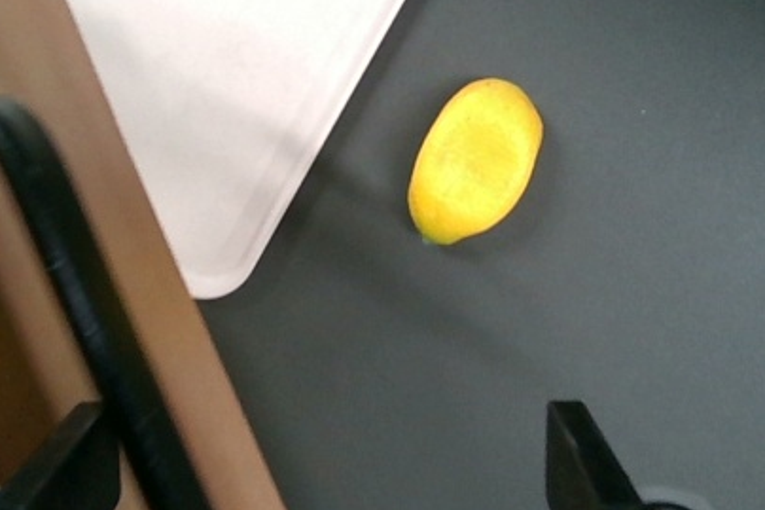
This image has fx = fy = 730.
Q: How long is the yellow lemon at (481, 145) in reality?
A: around 85 millimeters
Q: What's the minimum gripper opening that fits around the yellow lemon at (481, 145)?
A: around 52 millimeters
